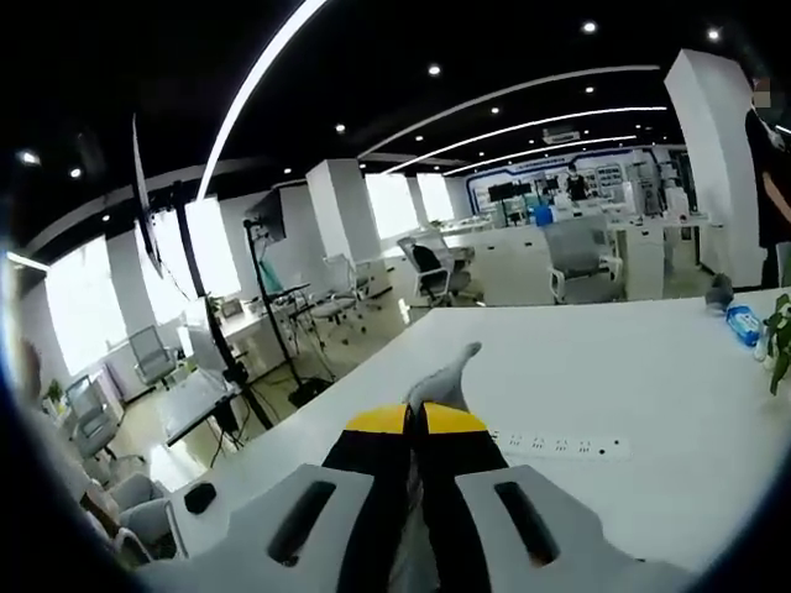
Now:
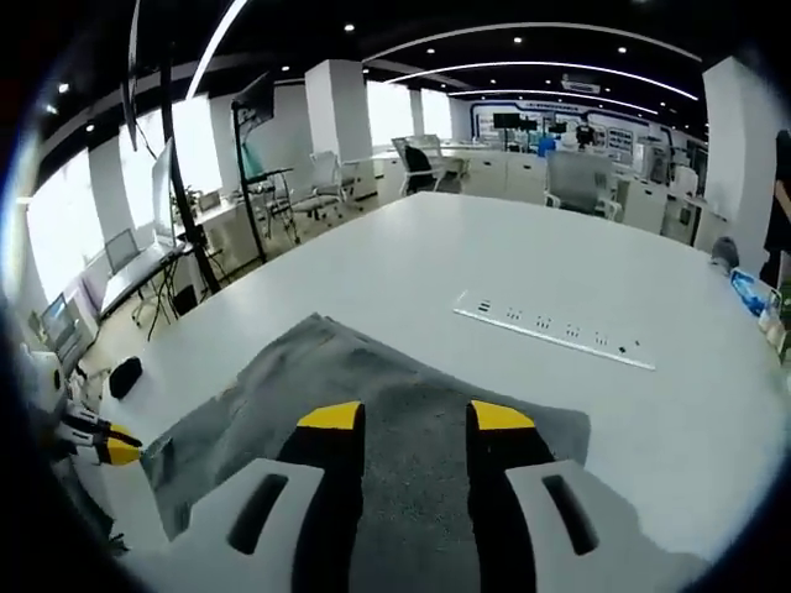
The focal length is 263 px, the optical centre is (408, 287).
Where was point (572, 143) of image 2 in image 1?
[566, 206]
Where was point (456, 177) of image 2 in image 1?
[464, 265]
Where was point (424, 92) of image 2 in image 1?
[420, 176]
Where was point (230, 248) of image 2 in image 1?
[256, 353]
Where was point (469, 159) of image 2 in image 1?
[473, 247]
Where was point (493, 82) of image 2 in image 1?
[482, 154]
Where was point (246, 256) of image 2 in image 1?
[273, 360]
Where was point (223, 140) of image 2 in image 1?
[236, 243]
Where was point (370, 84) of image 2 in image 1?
[368, 178]
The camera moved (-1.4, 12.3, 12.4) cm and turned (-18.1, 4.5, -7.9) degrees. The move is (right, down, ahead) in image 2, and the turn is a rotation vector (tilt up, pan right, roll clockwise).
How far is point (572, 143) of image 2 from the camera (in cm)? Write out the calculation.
Match in image 1: (566, 206)
Lens distortion: too large to triangulate
Estimated depth ≈ 221.5 cm
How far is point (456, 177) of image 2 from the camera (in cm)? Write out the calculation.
Match in image 1: (464, 265)
Lens distortion: too large to triangulate
Estimated depth ≈ 264.6 cm
